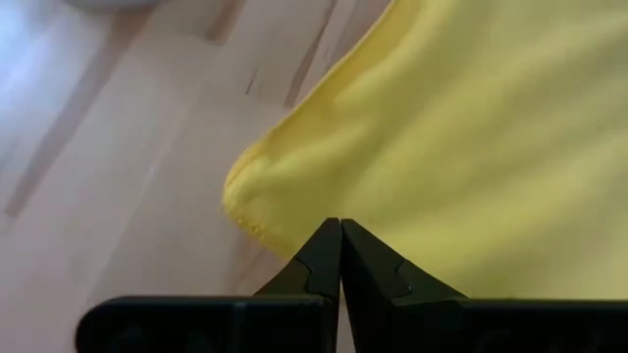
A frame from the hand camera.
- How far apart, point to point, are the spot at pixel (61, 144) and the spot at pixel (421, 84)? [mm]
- ~178 mm
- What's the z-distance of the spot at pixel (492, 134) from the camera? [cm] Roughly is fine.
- It's about 16 cm away.
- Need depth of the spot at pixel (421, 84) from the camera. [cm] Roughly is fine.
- The camera is 16 cm from the spot at pixel (421, 84).
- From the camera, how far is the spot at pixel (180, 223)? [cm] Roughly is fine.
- 14 cm.
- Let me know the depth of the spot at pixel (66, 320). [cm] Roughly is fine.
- Maybe 13 cm.
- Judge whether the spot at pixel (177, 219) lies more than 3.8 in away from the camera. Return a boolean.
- True
